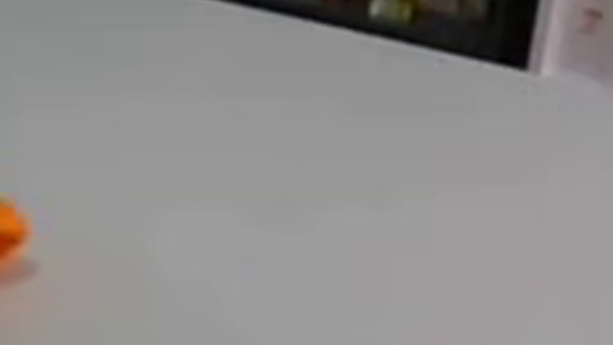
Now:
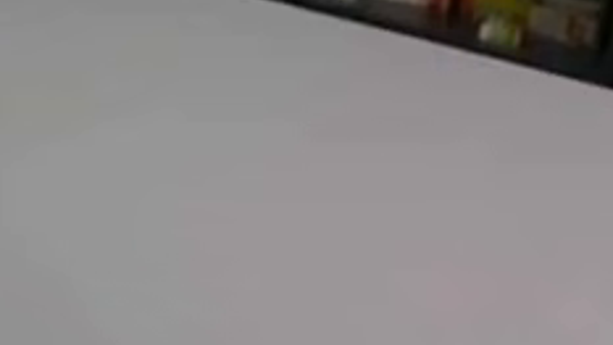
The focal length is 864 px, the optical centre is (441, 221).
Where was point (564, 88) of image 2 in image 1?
[412, 54]
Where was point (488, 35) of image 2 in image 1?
[378, 10]
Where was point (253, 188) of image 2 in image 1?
[89, 159]
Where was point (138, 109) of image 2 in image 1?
out of view
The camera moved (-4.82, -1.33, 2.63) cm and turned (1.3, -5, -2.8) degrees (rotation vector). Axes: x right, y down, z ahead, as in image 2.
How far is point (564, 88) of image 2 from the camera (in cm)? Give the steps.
In image 1: (412, 54)
Lens distortion: small
Without the rotation = (412, 54) rotated by (-1.3, 5, 2.8) degrees = (495, 75)
Disparity in x = 495 - 564 = -69 px
Pixels from centre = 495 - 441 = 54 px
Depth = (focal length * move right - pixels from centre * move ahead) / disparity = (864 * (-4.82) - 54 * 2.63) / (-69) = (-4164.48 - 142.02) / (-69) = -4306.5 / (-69) = 62.4 cm
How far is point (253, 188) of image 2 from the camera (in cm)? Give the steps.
In image 1: (89, 159)
Lens distortion: small
Without the rotation = (89, 159) rotated by (-1.3, 5, 2.8) degrees = (177, 166)
Disparity in x = 177 - 253 = -76 px
Pixels from centre = 177 - 441 = -264 px
Depth = (focal length * move right - pixels from centre * move ahead) / disparity = (864 * (-4.82) - (-264) * 2.63) / (-76) = (-4164.48 - (-694.32)) / (-76) = -3470.16 / (-76) = 45.7 cm
